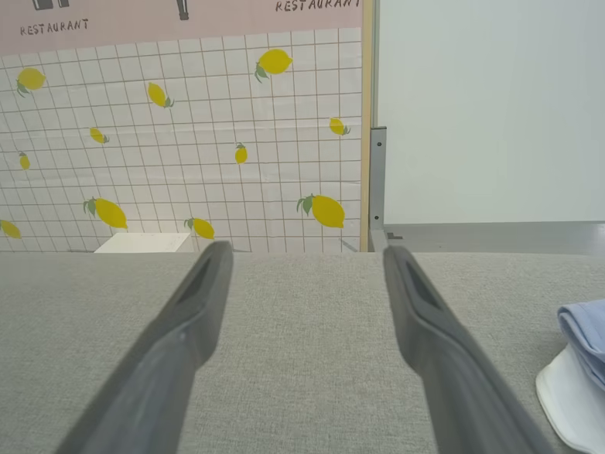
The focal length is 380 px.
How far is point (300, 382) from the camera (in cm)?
27.6
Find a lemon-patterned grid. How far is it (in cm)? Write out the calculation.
Position in the image: (120, 149)
Edges: (118, 45), (132, 230)
Span in the image = √((132 - 118)² + (230 - 45)²) = 186 px
True span ≈ 46.5 cm
Distance from the camera = focal length · true span / span in the image = 380 · 46.5 / 186 = 95.0 cm
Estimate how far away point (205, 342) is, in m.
0.087
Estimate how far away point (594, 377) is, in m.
0.247
